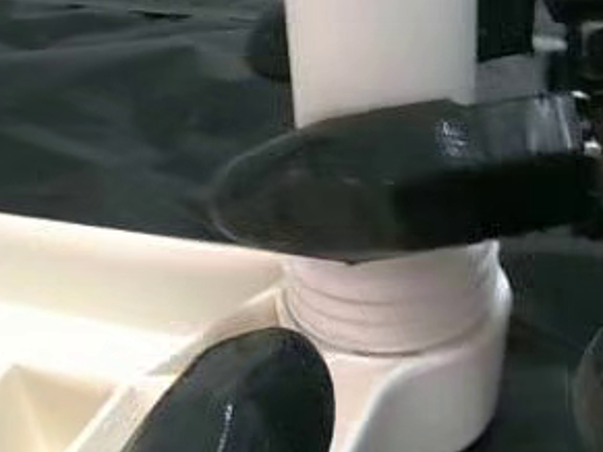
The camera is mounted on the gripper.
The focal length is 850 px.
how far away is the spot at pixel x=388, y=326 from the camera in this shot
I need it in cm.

20.0 centimetres

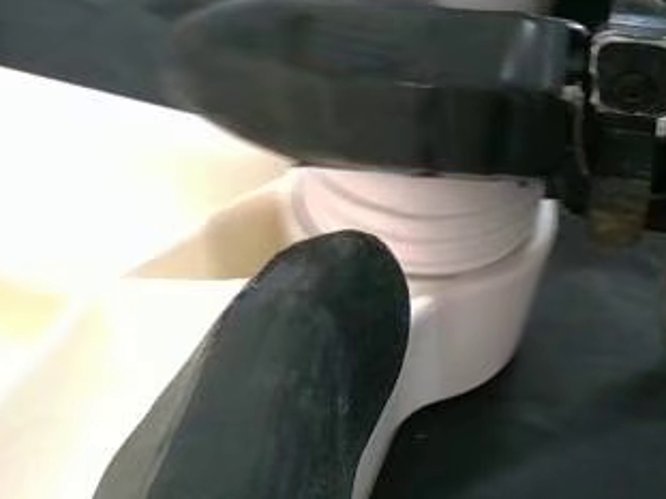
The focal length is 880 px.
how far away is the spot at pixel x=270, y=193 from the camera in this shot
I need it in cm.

18.2 centimetres

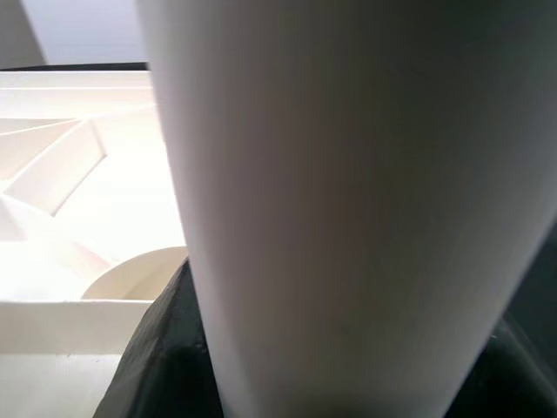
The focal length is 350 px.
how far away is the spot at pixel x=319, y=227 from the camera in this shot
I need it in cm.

4.9 centimetres

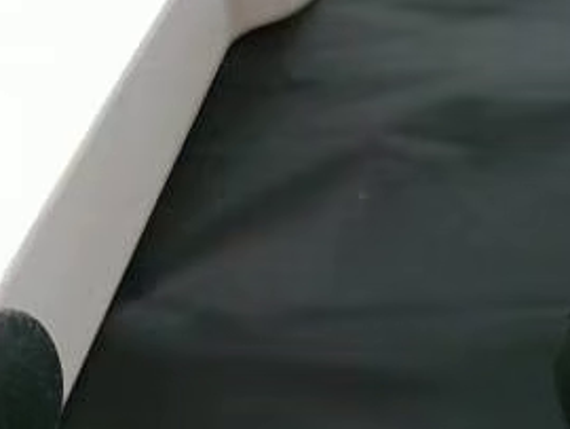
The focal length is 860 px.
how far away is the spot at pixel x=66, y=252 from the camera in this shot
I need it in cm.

14.2 centimetres

